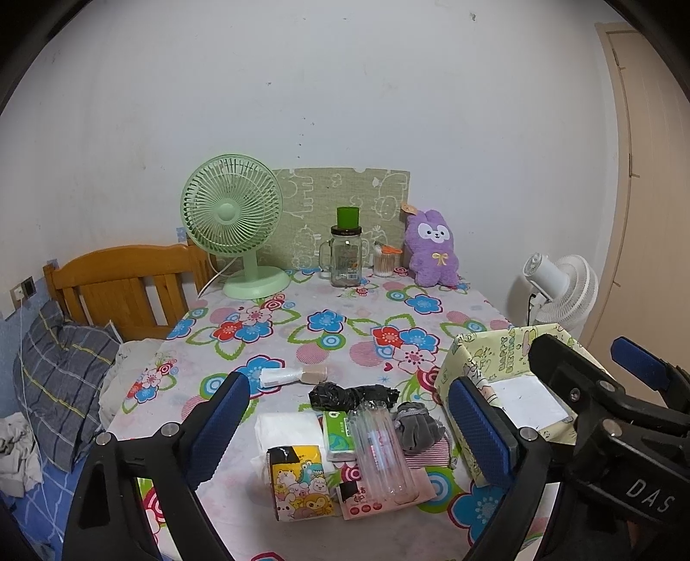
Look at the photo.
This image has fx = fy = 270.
> From the camera's point of view, is pixel (551,289) or pixel (537,401) farther away?
pixel (551,289)
> Which is nearer to us in this shot, pixel (247,461) or pixel (266,156)?
pixel (247,461)
> depth check: pixel (304,343) vs pixel (307,266), which is farther
pixel (307,266)
> How far is pixel (281,439) from me, looking through this camera? Report lengths in inches. Digits only.
9.6
> What is the direct line distance between pixel (266,156) and pixel (247,461)? Report lengths in inches. Digits only.
26.6
> Please give distance of pixel (537,401) from pixel (304,343). Report lengths in inches. Digits only.
15.0
